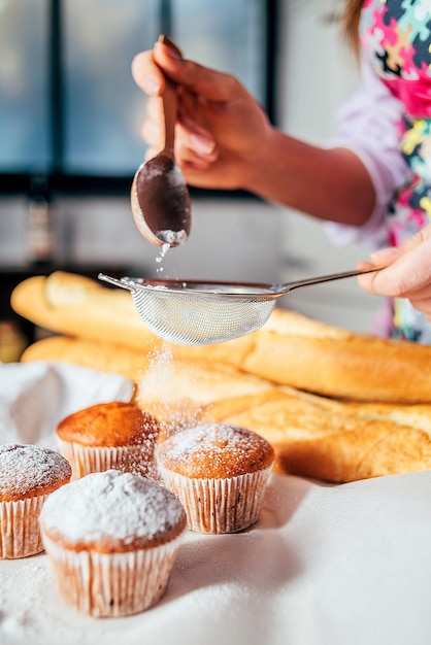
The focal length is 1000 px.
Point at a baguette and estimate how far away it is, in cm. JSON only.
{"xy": [153, 371], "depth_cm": 65.1}
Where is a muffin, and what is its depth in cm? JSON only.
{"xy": [111, 542], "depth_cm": 48.3}
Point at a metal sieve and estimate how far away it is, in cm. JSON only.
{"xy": [208, 305], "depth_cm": 57.6}
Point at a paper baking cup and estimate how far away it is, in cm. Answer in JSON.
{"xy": [111, 578], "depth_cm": 48.2}
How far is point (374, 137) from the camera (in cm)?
81.0
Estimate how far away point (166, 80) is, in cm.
65.2
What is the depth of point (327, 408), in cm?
63.2
